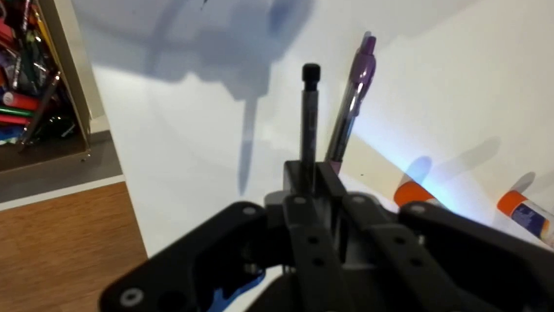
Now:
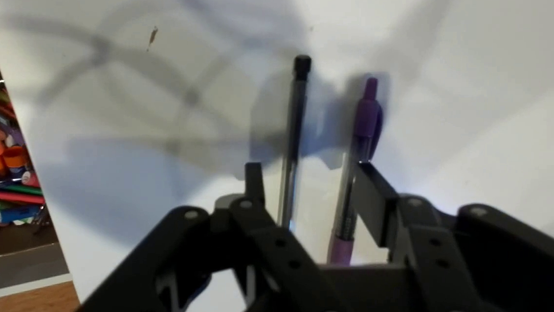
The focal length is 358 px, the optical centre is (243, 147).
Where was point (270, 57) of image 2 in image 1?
[296, 16]
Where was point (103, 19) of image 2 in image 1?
out of view
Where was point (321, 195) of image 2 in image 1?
[320, 125]
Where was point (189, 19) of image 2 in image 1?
out of view
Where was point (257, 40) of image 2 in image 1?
[288, 2]
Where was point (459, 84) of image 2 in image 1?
[431, 41]
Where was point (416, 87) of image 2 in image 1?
[400, 42]
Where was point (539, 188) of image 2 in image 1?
[471, 119]
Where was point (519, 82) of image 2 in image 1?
[473, 40]
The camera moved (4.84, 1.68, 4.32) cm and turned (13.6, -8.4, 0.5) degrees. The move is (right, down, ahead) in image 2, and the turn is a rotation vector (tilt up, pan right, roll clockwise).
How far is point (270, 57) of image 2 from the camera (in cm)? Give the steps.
In image 1: (296, 16)
Lens distortion: small
With the camera's turn undone = (296, 16) rotated by (-13.6, 8.4, -0.5) degrees = (346, 103)
Parallax in x = 346 − 270 = 76 px
Pixels from centre = 346 − 243 = 103 px
Depth = (focal length × move right − pixels from centre × move ahead) ÷ parallax = (358 × 4.84 − 103 × 4.32) ÷ 76 = (1732.72 − 444.96) ÷ 76 = 1287.76 ÷ 76 = 16.9 cm
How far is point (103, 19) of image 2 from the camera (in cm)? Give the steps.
In image 1: out of view, so can't triangulate
Estimated depth ≈ 15.1 cm
